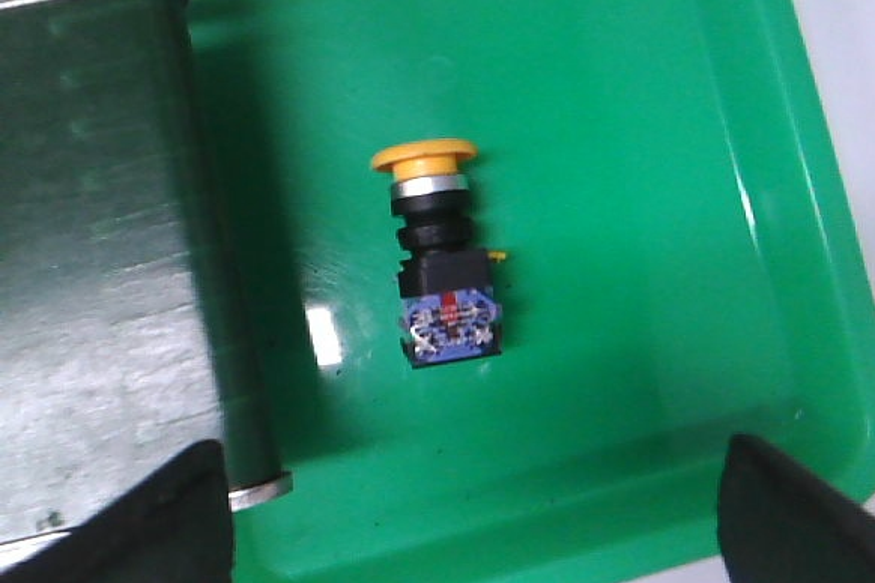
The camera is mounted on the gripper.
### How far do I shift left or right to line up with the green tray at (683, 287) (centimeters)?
Best guess: 7.8 centimeters to the right.

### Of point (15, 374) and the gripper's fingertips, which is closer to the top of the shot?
Point (15, 374) is nearer the top of the shot than the gripper's fingertips.

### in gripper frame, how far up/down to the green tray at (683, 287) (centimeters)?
Move 3.0 centimeters down.

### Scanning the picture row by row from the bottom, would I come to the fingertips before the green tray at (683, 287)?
Yes.

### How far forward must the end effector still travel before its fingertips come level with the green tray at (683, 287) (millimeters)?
About 180 millimeters.

